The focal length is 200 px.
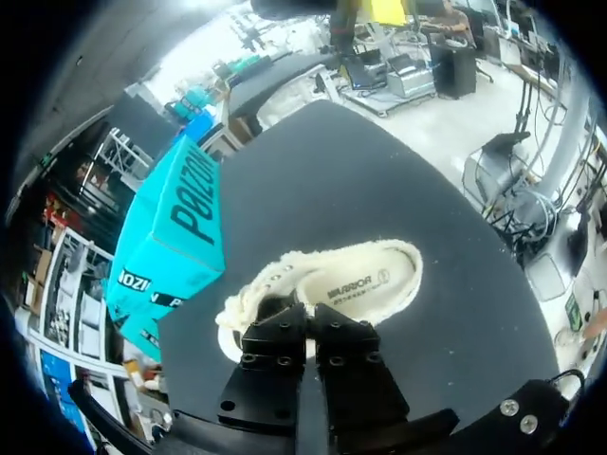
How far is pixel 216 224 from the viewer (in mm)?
386

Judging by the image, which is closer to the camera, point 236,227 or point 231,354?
point 231,354

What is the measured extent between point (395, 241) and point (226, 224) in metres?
0.335

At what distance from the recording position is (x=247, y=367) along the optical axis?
6.1 centimetres

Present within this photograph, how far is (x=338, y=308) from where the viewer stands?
19.9 centimetres

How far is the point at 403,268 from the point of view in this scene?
0.184 m

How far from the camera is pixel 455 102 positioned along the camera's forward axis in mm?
1189

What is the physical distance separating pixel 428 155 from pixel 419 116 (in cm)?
52.3

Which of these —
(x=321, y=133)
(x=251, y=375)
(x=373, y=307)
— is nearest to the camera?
(x=251, y=375)

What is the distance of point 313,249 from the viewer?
28.1 centimetres

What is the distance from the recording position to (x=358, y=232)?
0.263 metres

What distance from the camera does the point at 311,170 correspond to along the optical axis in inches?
14.20

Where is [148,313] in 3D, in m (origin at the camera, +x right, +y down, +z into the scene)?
(-0.377, 0.186, 0.328)

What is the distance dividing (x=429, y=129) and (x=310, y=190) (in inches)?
56.62

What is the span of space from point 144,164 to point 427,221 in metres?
3.956

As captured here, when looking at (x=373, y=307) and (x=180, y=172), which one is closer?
(x=373, y=307)

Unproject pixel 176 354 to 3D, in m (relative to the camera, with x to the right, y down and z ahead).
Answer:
(-0.278, 0.255, 0.294)
